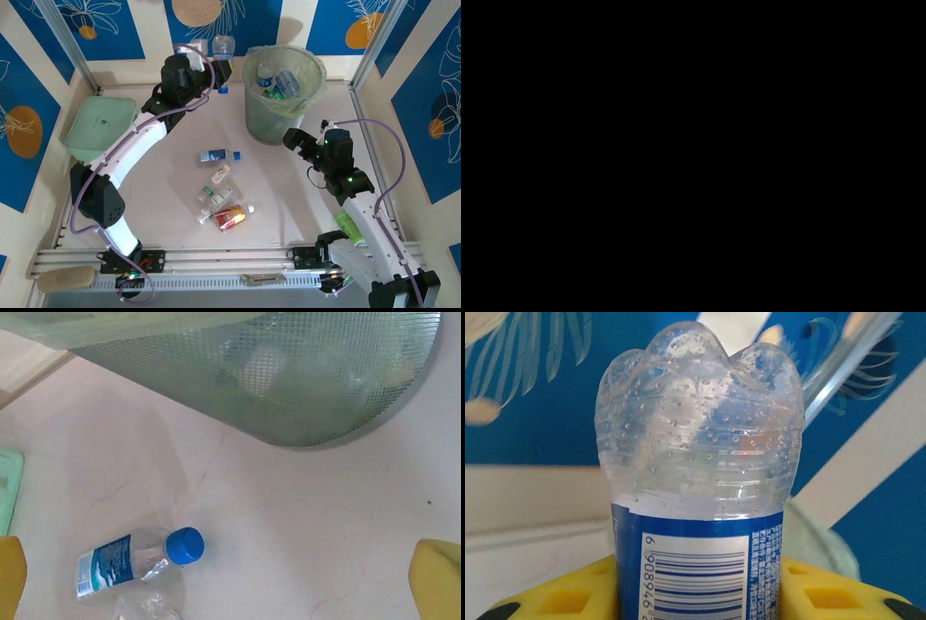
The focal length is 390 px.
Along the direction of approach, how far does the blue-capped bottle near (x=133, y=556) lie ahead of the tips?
7.3 inches
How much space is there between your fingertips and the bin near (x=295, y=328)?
5.1 inches
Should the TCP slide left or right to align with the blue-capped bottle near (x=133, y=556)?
Left
